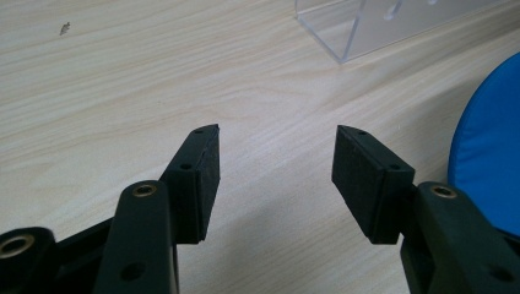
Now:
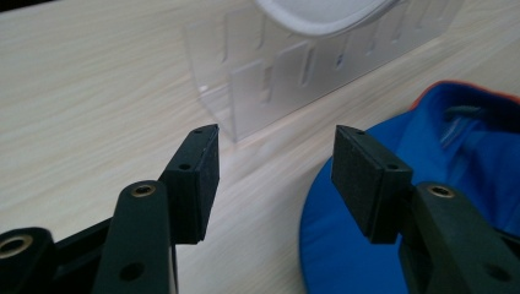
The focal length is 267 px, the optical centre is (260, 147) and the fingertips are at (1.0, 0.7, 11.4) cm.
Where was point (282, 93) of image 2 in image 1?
[409, 12]
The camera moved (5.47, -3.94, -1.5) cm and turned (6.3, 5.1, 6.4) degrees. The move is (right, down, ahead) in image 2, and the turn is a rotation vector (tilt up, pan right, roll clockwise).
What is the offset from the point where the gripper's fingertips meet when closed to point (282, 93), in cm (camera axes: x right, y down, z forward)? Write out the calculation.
In image 1: (409, 12)
Lens distortion: small
Without the rotation = (409, 12) rotated by (-6.3, -5.1, -6.4) degrees = (360, 39)
Shift in x = 360 − 282 = 78 px
Pixels from centre = 360 − 260 = 100 px
Depth = (focal length × move right − pixels from centre × move ahead) ÷ shift = (267 × 5.47 − 100 × (-1.5)) ÷ 78 = (1460.49 − (-150)) ÷ 78 = 1610.49 ÷ 78 = 20.6 cm
Right of the camera = (x − centre x) × depth ÷ focal length = (282 − 260) × 20.6 ÷ 267 = 1.7 cm
Down from the camera = (y − centre y) × depth ÷ focal length = (93 − 147) × 20.6 ÷ 267 = -4.2 cm
Offset = (right, down, depth) − fingertips = (1.7, -4.2, 20.6) − (1.0, 0.7, 11.4) = (0.7, -4.9, 9.2) cm
Between the fingers? no
